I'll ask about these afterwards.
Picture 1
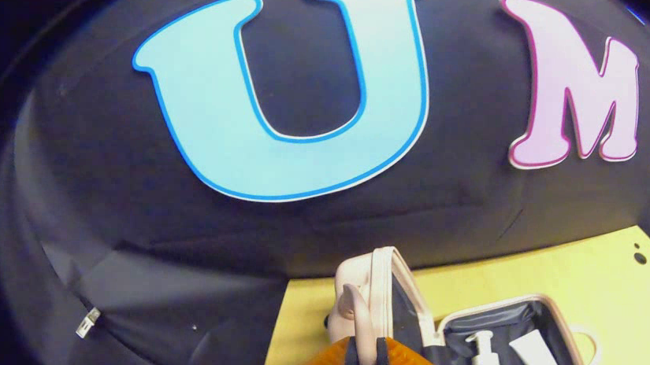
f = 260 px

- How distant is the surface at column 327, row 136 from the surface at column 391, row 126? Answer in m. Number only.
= 0.072
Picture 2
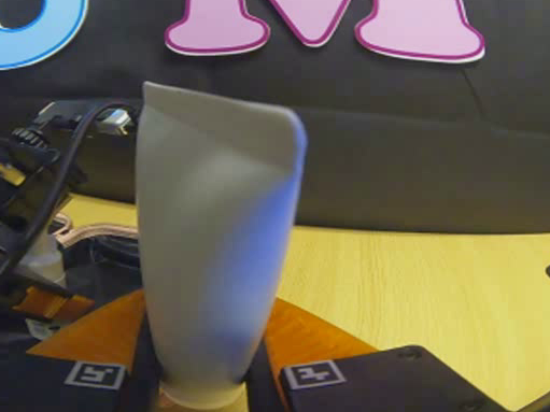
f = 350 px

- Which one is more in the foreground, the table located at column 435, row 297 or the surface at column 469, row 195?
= table located at column 435, row 297
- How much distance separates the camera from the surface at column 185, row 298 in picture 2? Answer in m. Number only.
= 0.078
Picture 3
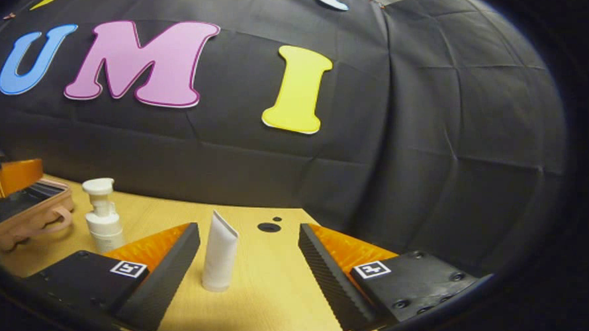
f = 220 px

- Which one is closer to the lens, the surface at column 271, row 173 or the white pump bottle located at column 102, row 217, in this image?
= white pump bottle located at column 102, row 217
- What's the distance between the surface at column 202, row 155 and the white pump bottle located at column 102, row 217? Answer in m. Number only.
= 0.351
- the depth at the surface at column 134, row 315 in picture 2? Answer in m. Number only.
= 0.111
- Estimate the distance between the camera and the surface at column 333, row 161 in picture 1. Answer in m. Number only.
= 0.295
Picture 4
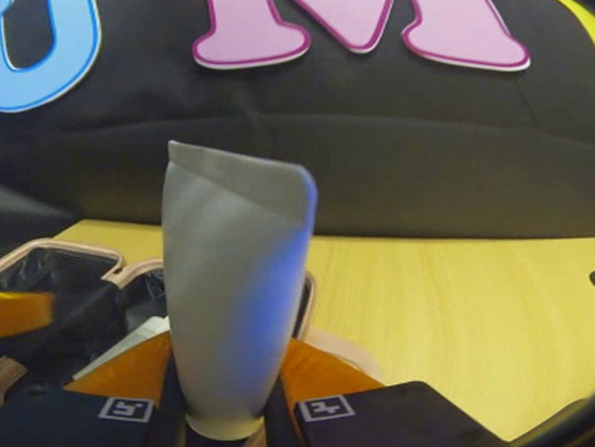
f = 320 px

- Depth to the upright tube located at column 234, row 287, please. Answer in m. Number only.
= 0.068
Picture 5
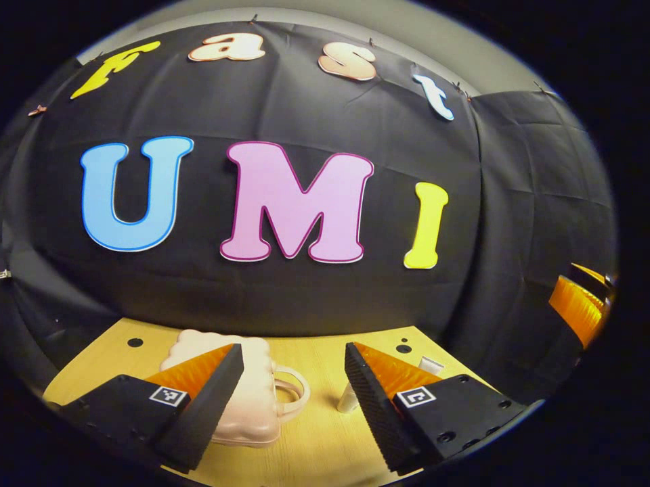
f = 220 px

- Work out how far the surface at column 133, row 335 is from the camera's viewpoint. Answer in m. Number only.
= 0.412
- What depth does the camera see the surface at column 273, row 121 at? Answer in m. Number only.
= 0.459
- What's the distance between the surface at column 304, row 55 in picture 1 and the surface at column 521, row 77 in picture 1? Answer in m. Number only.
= 0.258
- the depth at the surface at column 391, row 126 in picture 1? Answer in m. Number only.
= 0.270
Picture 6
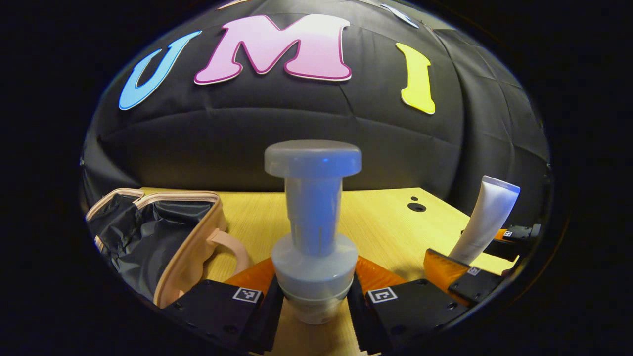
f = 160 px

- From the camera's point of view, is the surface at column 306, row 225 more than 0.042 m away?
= yes
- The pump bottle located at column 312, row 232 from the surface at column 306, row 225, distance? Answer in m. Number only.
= 0.005
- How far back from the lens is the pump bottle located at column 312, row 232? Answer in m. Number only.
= 0.069
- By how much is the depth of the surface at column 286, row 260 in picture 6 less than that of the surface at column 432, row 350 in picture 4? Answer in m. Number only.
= 0.217
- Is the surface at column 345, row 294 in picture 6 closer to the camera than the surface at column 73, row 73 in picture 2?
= yes
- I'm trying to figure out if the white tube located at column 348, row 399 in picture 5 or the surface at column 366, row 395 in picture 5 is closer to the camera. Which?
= surface at column 366, row 395 in picture 5
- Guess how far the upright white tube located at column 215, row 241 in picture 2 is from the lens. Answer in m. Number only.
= 0.070
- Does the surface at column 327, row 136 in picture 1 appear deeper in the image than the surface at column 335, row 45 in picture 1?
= yes
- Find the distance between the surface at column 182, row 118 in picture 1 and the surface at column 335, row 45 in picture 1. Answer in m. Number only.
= 0.190
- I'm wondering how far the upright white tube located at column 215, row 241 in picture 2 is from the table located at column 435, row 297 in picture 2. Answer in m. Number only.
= 0.413
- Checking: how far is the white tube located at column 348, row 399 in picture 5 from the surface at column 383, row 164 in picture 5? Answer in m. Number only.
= 0.654
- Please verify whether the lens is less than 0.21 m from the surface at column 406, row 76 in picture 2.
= no
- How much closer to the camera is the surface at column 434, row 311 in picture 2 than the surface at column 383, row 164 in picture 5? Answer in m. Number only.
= 0.192
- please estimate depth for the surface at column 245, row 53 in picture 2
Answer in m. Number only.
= 0.365
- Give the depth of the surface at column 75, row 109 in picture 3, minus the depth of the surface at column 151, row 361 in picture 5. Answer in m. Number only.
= -0.053
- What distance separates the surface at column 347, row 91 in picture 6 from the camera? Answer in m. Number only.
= 0.304
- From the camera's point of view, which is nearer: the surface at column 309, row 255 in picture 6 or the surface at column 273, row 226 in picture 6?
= surface at column 309, row 255 in picture 6
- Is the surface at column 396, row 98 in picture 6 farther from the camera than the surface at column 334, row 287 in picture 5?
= no
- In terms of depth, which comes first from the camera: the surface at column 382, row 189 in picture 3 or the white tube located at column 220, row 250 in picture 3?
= white tube located at column 220, row 250 in picture 3
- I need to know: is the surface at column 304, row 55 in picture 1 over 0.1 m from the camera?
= yes
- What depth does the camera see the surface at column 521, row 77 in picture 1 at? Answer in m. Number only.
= 0.220
